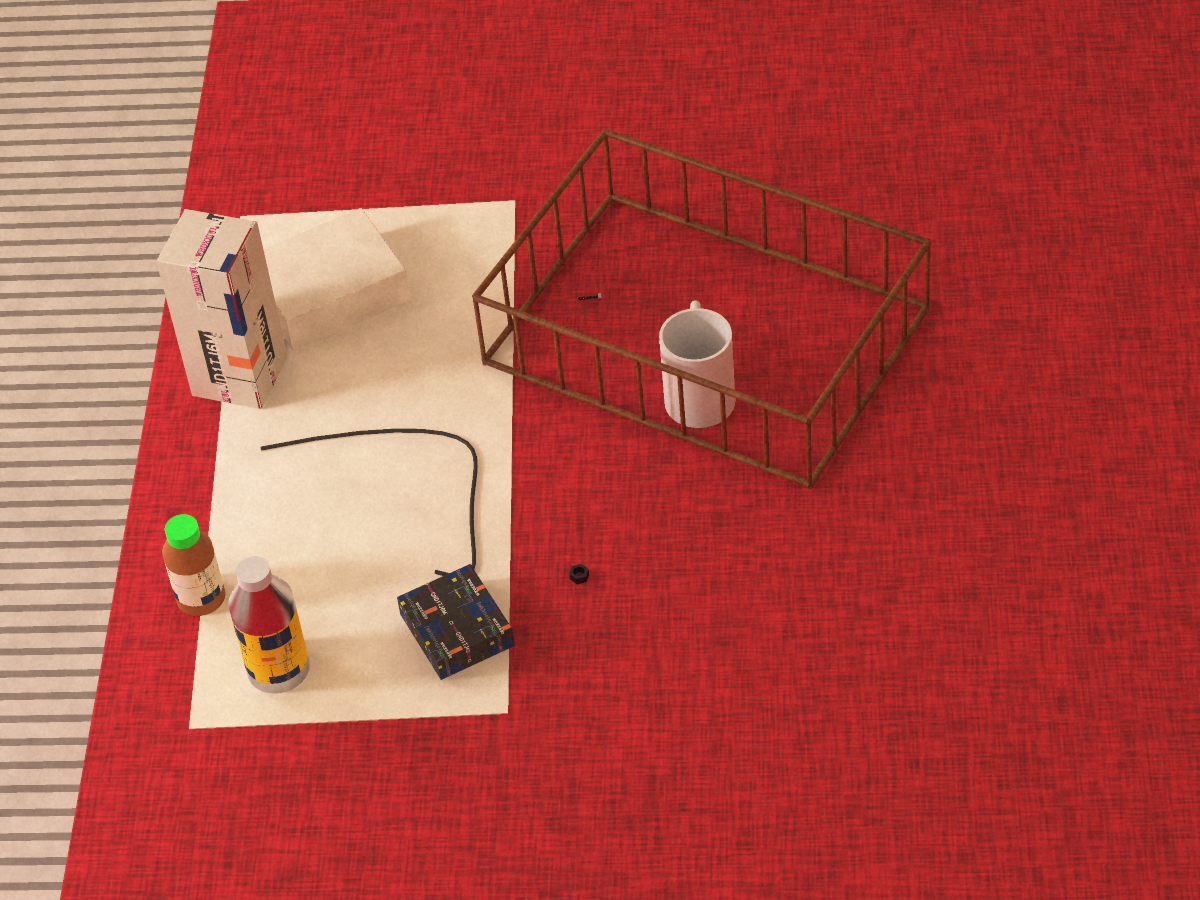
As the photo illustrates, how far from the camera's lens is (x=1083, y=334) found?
2864 millimetres

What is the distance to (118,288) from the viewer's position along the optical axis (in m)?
4.213

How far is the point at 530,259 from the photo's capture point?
2.906 metres

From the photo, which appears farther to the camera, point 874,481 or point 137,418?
point 137,418

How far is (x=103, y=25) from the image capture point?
4593mm

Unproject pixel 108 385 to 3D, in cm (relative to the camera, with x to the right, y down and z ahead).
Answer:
(-68.8, -9.0, 409.0)

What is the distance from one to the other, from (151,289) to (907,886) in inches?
80.64

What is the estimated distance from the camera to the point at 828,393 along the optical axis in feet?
8.875

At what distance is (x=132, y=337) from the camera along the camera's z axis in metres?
4.148

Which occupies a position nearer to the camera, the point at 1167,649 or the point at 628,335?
the point at 1167,649

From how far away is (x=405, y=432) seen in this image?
2839 mm

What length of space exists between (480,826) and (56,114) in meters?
2.222

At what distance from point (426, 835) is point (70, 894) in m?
0.311

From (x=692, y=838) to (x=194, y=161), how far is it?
1.016m

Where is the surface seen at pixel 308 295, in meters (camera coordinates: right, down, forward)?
(-0.290, -0.154, 2.910)

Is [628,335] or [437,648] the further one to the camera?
[628,335]

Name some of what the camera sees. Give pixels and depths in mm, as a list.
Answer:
- box (455, 621): 2651 mm

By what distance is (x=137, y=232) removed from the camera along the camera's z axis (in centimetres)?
428.5
